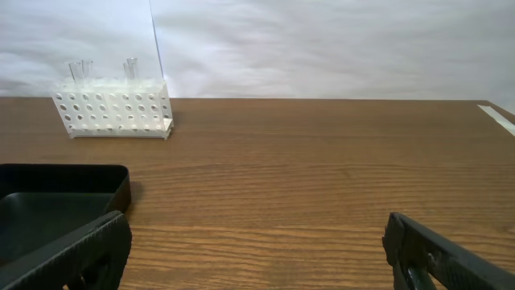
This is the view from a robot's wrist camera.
In the left-right direction, how far is the black tray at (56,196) from the fingers? Reply in plain English.
=> For the fingers to line up with the black tray, the hand should shift 26.7 centimetres to the left.
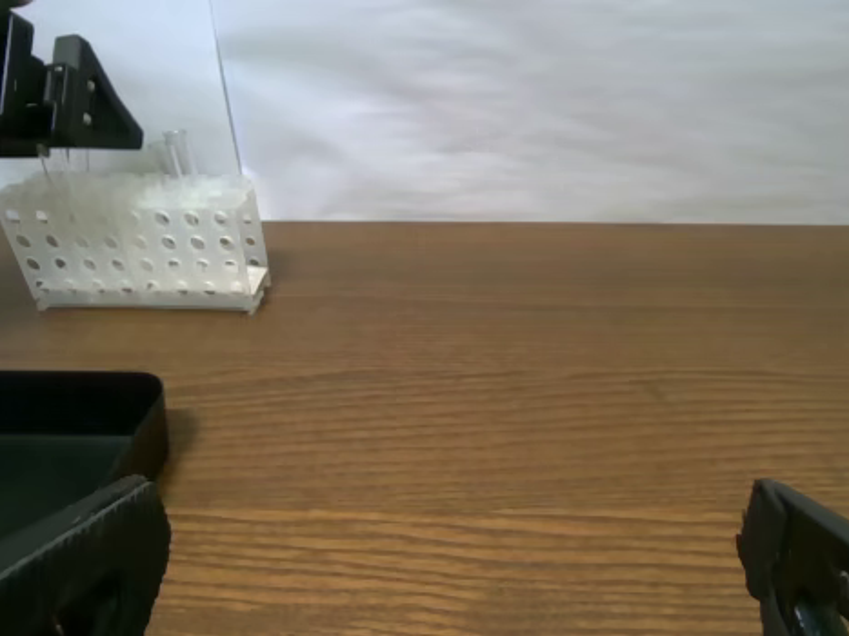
In the left-right direction, how far is the black tray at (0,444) from the fingers? Reply in plain English.
=> For the fingers to line up with the black tray, the hand should shift 26.6 centimetres to the left.
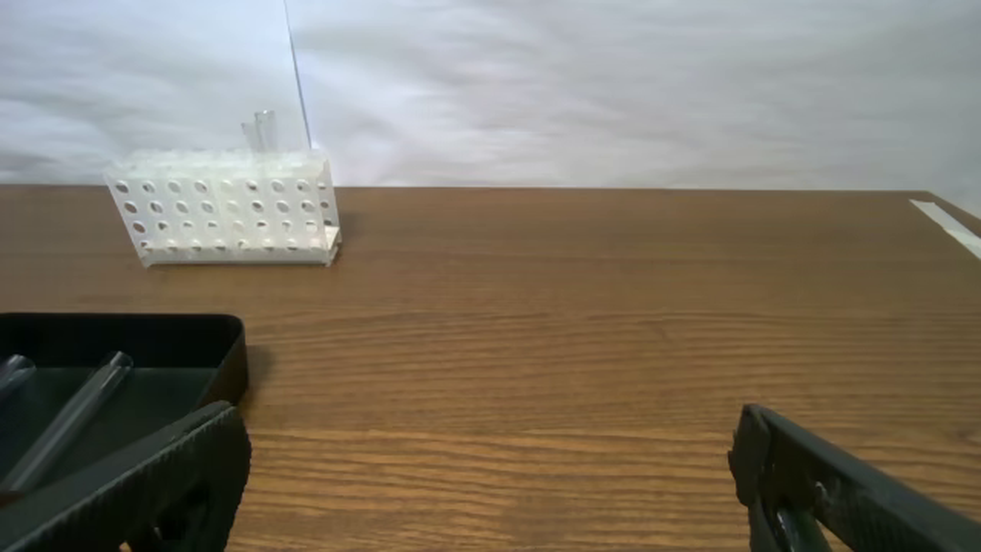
In the left-right direction, how far is the black tray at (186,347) from the fingers? Reply in plain English.
=> For the fingers to line up with the black tray, the hand should shift 21.1 centimetres to the left.
